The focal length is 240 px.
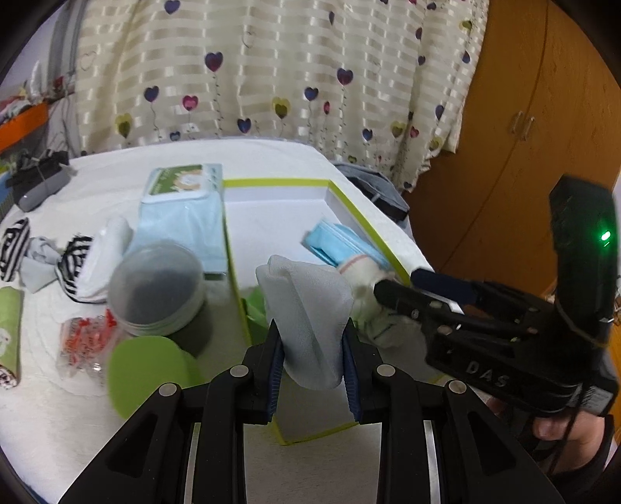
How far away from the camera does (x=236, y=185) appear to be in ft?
0.915

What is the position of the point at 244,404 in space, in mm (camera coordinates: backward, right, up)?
(-66, -21, -46)

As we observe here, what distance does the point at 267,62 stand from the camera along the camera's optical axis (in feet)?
1.609

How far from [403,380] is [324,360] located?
3.5cm

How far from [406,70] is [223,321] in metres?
0.950

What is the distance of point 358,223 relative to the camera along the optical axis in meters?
0.279

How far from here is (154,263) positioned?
0.136 meters

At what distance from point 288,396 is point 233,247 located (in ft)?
0.508

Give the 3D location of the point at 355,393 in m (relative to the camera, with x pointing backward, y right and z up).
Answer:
(-0.072, 0.016, -0.044)

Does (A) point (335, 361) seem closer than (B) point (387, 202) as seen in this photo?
Yes

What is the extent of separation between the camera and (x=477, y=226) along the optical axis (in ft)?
2.495

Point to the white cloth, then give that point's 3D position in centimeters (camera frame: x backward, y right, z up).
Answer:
(307, 310), at (-9.2, -0.1, -1.9)

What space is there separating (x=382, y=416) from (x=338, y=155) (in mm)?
927

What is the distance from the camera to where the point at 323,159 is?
1.582ft

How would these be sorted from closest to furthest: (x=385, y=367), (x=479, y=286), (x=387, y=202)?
(x=385, y=367) < (x=479, y=286) < (x=387, y=202)

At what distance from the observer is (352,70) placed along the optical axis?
1.976 feet

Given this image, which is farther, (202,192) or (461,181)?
(461,181)

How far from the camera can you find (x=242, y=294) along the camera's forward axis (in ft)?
0.658
